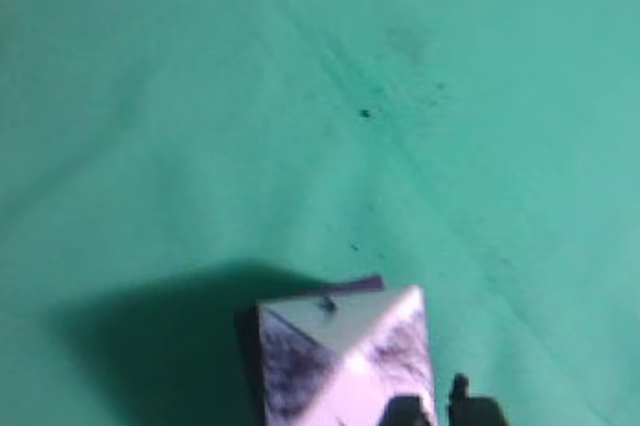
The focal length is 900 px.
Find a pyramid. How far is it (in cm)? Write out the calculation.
Position in the image: (333, 369)
Opposite edges: (264, 384), (430, 366)
Span in the image = sqrt((430 - 264)**2 + (384 - 366)**2) = 167 px
Physical span ~ 6.1 cm
Depth = focal length * physical span / span in the image = 900 * 6.1 / 167 = 32.9 cm
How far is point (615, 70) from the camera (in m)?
0.452
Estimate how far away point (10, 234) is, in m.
0.399
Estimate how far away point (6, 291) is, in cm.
39.2
